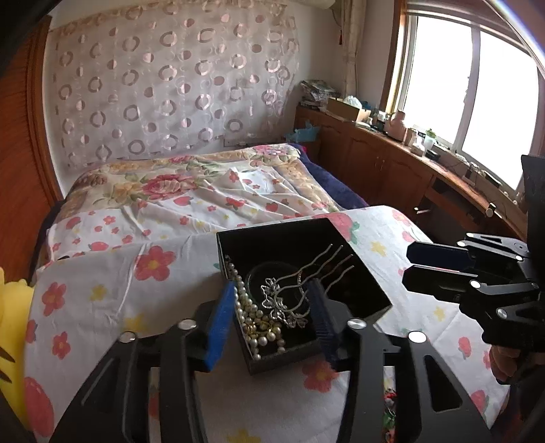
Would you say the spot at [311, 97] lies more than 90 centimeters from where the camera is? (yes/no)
Yes

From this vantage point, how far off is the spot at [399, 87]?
About 129 centimeters.

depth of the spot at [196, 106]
Close to 149 centimeters.

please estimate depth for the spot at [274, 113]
The depth is 181 centimeters.

